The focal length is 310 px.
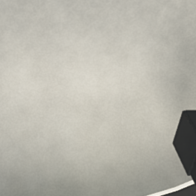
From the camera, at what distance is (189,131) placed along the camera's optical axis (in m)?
0.128

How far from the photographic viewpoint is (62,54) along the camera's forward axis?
0.463 feet

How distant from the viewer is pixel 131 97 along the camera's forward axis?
156 millimetres

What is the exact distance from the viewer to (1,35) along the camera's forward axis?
131 millimetres

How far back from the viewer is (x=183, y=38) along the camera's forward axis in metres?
0.144

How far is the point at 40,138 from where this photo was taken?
0.152 metres

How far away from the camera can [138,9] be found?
0.441 ft

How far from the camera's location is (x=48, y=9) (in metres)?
0.128

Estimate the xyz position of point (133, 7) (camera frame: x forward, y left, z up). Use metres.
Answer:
(0.134, -0.014, 0.037)

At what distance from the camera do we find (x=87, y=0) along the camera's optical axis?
0.128 m
